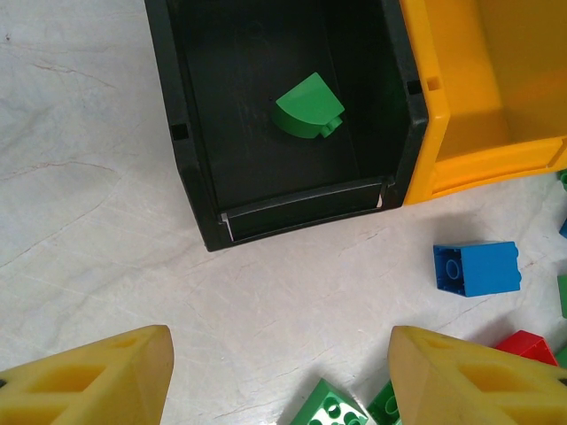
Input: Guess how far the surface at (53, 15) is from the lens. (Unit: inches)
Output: I'd estimate 8.7 inches.
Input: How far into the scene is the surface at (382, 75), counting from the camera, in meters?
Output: Around 0.181 meters.
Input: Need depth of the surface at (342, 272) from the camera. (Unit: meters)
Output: The camera is 0.237 meters from the surface at (342, 272).
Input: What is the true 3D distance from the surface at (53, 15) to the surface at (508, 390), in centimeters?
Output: About 29.2 centimeters apart.
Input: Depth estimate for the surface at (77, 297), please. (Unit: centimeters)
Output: About 21.4 centimeters.
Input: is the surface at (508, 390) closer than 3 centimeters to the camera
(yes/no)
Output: no
